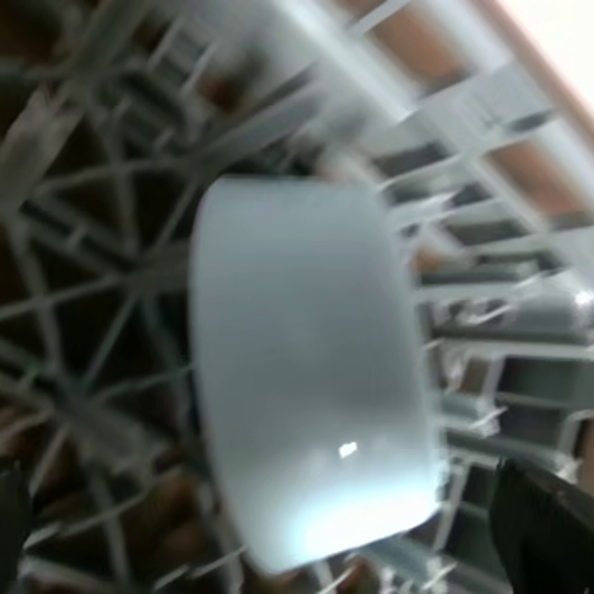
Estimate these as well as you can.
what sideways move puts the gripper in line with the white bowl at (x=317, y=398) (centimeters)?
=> 1.5 centimeters to the right
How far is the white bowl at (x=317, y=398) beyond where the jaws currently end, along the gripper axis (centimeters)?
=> 3.0 centimeters
